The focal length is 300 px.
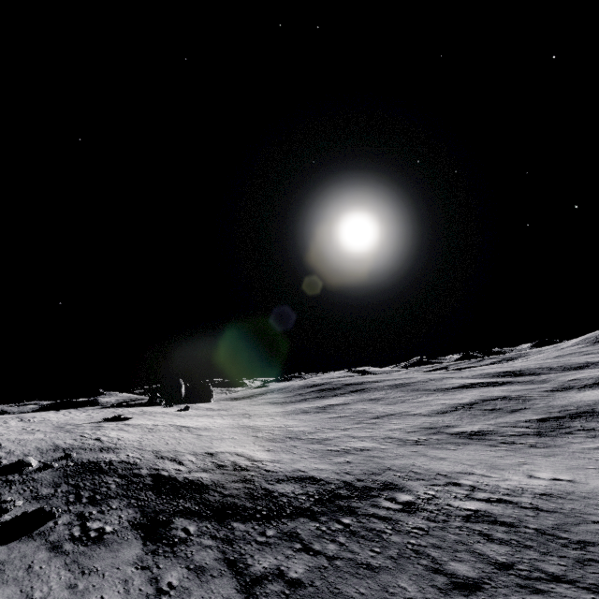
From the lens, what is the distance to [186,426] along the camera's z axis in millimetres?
42344

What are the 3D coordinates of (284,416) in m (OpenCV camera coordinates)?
(-2.92, 22.02, 56.59)

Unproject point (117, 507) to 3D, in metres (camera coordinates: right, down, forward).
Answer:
(-11.27, 12.90, 18.55)

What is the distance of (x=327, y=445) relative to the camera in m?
30.9

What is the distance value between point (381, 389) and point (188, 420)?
50441 millimetres

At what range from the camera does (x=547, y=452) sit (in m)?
22.8

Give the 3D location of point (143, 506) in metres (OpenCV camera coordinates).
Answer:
(-9.79, 13.02, 18.81)

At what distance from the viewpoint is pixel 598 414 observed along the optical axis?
30297 mm

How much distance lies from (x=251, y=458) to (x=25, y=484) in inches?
631

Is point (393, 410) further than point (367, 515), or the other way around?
point (393, 410)

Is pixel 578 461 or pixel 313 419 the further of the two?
pixel 313 419

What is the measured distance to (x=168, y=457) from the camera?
1054 inches

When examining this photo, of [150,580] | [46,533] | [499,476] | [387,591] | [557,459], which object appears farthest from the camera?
[557,459]

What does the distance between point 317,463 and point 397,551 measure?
41.3 feet

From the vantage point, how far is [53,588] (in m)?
12.5

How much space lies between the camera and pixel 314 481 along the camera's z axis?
21781 mm

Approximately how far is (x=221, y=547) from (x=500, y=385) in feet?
210

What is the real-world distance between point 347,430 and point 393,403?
22.2 meters

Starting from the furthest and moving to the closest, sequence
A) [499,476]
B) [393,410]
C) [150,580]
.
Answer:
[393,410], [499,476], [150,580]

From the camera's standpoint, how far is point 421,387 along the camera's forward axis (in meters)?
71.5

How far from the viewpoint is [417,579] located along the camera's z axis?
38.3 feet

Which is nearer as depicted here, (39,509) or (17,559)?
(17,559)

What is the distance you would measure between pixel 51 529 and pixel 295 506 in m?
13.3
